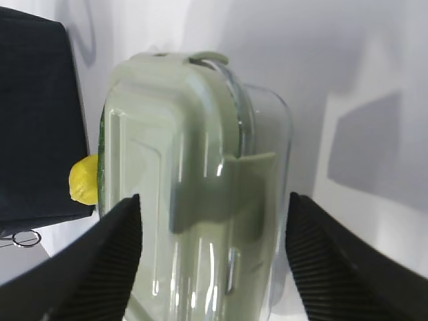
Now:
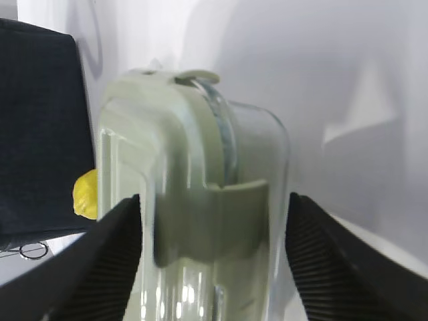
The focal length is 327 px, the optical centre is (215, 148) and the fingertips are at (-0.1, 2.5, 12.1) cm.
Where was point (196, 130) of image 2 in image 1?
[215, 106]
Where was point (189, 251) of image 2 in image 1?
[205, 216]
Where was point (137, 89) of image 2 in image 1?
[149, 70]
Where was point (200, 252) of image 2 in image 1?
[217, 216]
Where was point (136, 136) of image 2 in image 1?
[149, 114]
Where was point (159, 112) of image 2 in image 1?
[174, 90]
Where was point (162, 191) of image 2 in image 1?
[179, 165]
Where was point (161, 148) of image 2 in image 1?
[178, 124]
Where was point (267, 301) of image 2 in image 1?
[271, 271]
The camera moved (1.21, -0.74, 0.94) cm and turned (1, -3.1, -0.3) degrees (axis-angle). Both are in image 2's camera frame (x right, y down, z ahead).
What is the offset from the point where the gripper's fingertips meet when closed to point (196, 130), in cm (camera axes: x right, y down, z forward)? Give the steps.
Match in image 1: (215, 106)
Lens distortion: small
Corrected for the turn = (215, 106) rotated by (-1, 3.1, 0.3) degrees = (233, 112)
Disparity in x = 233 - 196 = 37 px
Pixels from centre = 233 - 215 = 18 px
Depth = (focal length * move right - pixels from centre * move ahead) / disparity = (327 * 1.21 - 18 * 0.94) / 37 = (395.67 - 16.92) / 37 = 378.75 / 37 = 10.2 cm
Right of the camera = (x - centre x) * depth / focal length = (196 - 215) * 10.2 / 327 = -0.6 cm
Down from the camera = (y - centre y) * depth / focal length = (130 - 148) * 10.2 / 327 = -0.6 cm
From the fingertips = (right, down, depth) - fingertips = (-0.6, -0.6, 10.2) - (-0.1, 2.5, 12.1) = (-0.5, -3.1, -1.9) cm
Would closing now pinch that exact spot? no
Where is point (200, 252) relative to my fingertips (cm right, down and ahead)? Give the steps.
Match in image 1: (217, 216)
Lens distortion: small
Corrected for the turn = (217, 216) rotated by (-1, 3.1, 0.3) degrees = (234, 222)
Disparity in x = 234 - 200 = 34 px
Pixels from centre = 234 - 215 = 19 px
Depth = (focal length * move right - pixels from centre * move ahead) / disparity = (327 * 1.21 - 19 * 0.94) / 34 = (395.67 - 17.86) / 34 = 377.81 / 34 = 11.1 cm
Right of the camera = (x - centre x) * depth / focal length = (200 - 215) * 11.1 / 327 = -0.5 cm
Down from the camera = (y - centre y) * depth / focal length = (252 - 148) * 11.1 / 327 = 3.5 cm
From the fingertips = (right, down, depth) - fingertips = (-0.5, 3.5, 11.1) - (-0.1, 2.5, 12.1) = (-0.4, 1.0, -1.0) cm
Would closing now pinch that exact spot? yes
